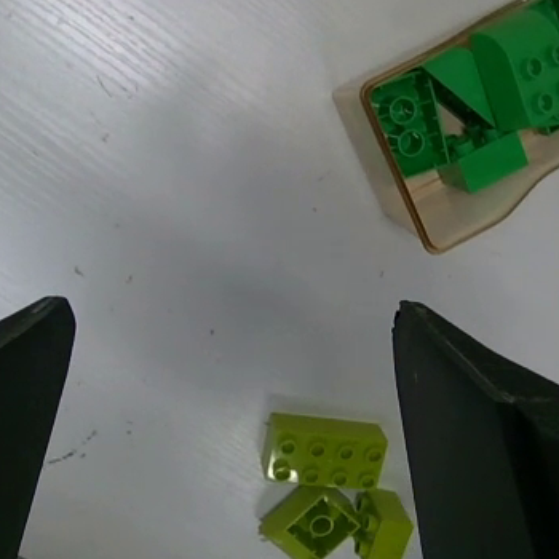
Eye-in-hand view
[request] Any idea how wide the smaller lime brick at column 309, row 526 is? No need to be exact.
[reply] 0.04 m
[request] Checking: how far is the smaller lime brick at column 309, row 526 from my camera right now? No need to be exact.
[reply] 0.35 m
